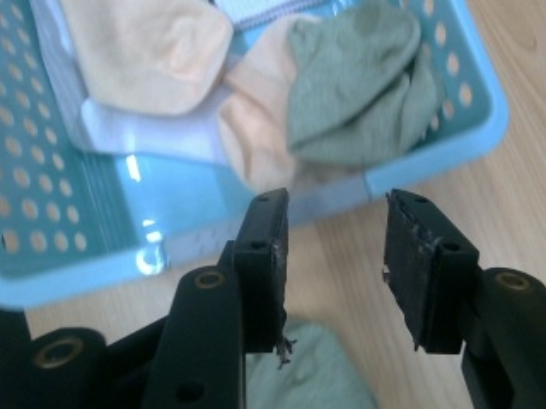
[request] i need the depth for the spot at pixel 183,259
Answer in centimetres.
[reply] 13.9 centimetres
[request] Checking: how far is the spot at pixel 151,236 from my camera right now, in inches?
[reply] 8.7 inches
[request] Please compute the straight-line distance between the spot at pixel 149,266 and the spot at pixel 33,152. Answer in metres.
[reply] 0.099 metres
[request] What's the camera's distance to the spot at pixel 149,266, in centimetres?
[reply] 13.8 centimetres
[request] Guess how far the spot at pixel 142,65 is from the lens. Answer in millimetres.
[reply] 215 millimetres
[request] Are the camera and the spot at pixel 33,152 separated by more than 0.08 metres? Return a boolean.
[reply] true
